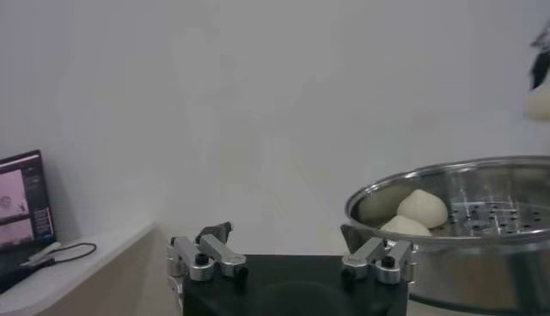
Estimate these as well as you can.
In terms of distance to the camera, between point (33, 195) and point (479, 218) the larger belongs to point (33, 195).
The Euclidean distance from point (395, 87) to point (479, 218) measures 326mm.
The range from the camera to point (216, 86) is 683mm.
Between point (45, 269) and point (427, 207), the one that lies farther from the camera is point (45, 269).
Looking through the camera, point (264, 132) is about 685mm away.
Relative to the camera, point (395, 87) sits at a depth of 630mm.
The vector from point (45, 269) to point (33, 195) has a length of 276mm.
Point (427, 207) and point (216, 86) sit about 517mm from each other.
